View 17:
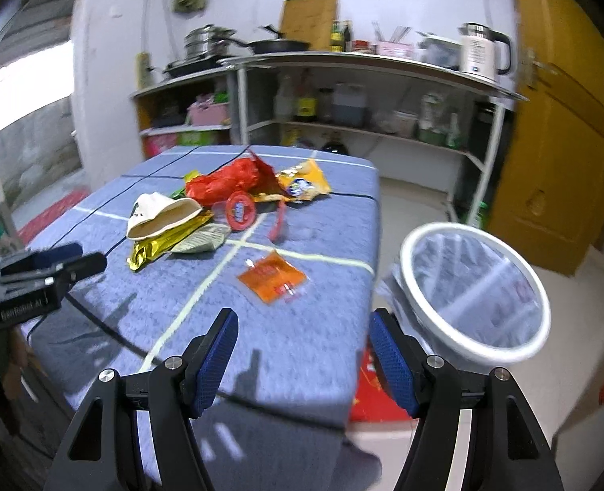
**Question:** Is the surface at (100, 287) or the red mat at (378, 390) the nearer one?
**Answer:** the surface at (100, 287)

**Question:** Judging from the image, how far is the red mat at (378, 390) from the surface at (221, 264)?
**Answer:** 365 mm

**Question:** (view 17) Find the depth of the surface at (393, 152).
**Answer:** 1196 mm

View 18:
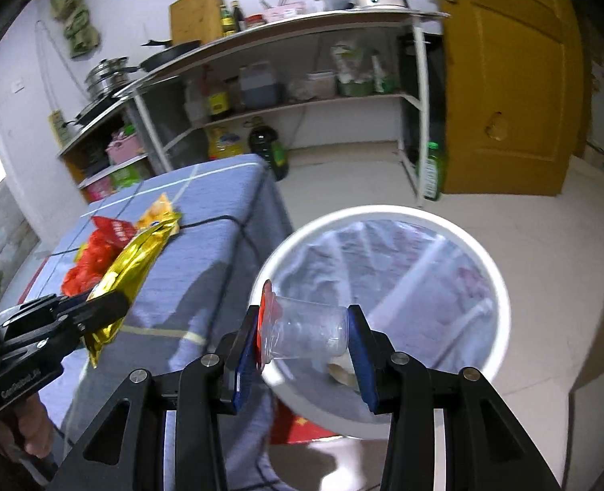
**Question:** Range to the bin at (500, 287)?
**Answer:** 169 mm

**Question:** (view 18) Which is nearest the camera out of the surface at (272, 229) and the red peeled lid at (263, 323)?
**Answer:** the red peeled lid at (263, 323)

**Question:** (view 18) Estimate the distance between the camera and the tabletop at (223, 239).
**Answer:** 268 mm

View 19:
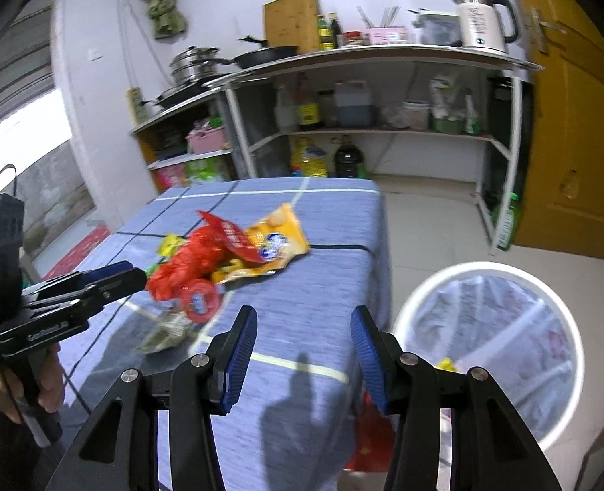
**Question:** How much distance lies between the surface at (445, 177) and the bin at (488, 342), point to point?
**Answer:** 1064 mm

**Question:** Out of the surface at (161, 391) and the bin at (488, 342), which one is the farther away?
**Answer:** the bin at (488, 342)

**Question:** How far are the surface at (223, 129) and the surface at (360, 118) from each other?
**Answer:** 570 mm

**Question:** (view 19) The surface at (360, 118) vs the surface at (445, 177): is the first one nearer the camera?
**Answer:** yes

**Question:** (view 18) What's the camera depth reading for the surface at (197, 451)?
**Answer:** 37 mm

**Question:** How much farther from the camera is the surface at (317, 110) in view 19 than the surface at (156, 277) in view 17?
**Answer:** 773 mm

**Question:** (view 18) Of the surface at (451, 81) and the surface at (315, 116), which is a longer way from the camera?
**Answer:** the surface at (315, 116)

